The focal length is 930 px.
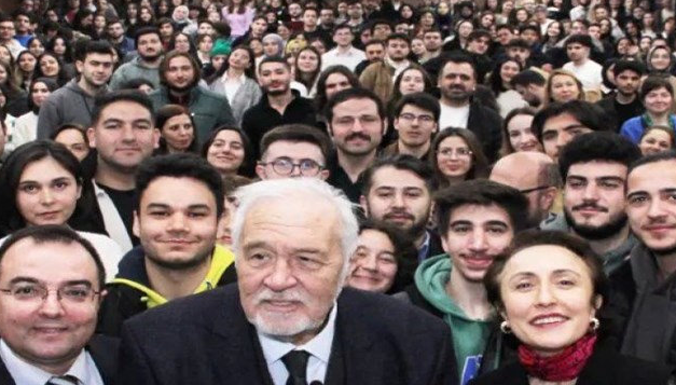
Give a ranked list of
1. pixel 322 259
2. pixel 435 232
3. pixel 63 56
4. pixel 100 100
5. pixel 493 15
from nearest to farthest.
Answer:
pixel 322 259 → pixel 435 232 → pixel 100 100 → pixel 63 56 → pixel 493 15

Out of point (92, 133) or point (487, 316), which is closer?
point (487, 316)

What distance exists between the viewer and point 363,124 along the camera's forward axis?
4.72 m

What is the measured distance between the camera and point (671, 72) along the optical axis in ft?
32.4

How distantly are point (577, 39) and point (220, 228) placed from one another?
5919 mm

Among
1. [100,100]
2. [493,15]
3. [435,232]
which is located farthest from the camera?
[493,15]

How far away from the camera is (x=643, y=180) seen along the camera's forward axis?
2831 mm

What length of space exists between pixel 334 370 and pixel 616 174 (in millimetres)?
1648

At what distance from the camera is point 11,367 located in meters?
2.18

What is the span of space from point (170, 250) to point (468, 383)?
3.66 ft

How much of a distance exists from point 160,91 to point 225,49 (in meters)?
4.00

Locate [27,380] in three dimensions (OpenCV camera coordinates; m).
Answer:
(-0.72, 0.43, 2.17)

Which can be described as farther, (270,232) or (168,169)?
(168,169)

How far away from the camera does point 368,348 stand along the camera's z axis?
2022 millimetres

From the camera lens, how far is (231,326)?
202 cm

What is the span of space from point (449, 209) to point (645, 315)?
0.68 meters

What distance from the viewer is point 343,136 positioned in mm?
4751

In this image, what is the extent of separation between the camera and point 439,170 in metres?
4.37

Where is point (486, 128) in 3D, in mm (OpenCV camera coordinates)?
(943, -401, 5899)

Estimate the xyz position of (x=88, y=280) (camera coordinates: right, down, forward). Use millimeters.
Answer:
(-587, 210, 2224)

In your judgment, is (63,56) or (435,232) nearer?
(435,232)

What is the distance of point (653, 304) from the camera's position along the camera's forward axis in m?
2.70

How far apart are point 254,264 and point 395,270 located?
120 cm
